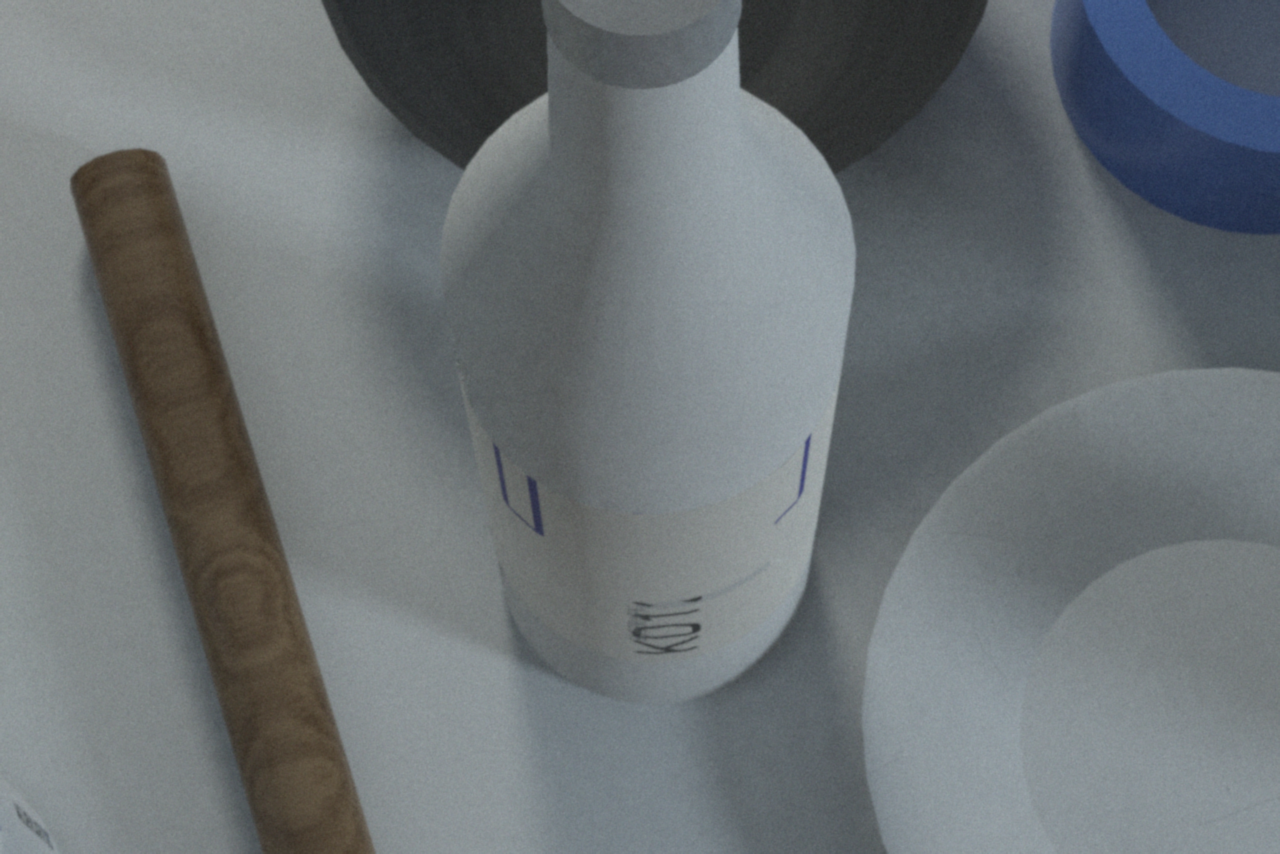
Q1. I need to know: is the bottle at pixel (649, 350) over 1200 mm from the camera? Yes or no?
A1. No.

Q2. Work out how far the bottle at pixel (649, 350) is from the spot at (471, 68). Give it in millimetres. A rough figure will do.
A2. About 257 mm.

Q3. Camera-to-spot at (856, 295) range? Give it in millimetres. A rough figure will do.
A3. About 708 mm.

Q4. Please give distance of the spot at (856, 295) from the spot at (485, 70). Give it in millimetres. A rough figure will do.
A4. About 112 mm.

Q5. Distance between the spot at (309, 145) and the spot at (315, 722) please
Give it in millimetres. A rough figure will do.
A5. About 160 mm.

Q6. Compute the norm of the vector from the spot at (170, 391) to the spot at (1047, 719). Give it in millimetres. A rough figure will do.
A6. About 225 mm.

